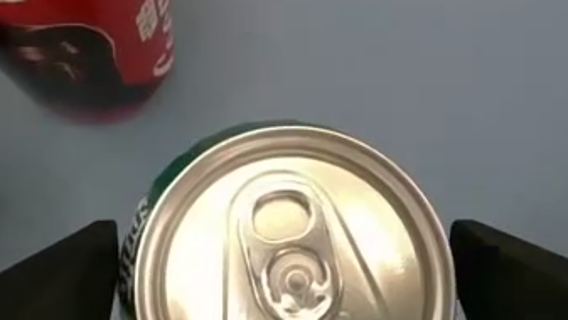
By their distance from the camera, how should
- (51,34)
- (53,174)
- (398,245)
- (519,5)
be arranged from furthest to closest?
(519,5), (53,174), (51,34), (398,245)

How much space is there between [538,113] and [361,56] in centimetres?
7.8

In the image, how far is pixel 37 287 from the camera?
0.073 m

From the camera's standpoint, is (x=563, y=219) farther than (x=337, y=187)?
Yes

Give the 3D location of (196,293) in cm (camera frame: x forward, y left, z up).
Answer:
(8.9, 1.5, -2.2)

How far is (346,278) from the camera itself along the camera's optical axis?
9.1 centimetres

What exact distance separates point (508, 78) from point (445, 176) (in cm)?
5.3

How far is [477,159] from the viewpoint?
231mm

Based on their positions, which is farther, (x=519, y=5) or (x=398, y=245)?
(x=519, y=5)

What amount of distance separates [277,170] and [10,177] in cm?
15.2

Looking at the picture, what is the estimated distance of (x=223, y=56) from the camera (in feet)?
0.743

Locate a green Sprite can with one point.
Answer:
(284, 283)

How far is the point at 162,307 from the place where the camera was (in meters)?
0.088

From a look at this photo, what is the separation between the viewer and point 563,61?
246 millimetres

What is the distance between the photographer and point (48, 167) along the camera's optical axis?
0.676 feet

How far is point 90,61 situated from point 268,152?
0.273 feet

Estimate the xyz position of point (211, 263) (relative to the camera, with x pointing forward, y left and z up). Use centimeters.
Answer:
(9.0, 1.2, -1.7)

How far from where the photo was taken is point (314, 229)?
0.301 feet
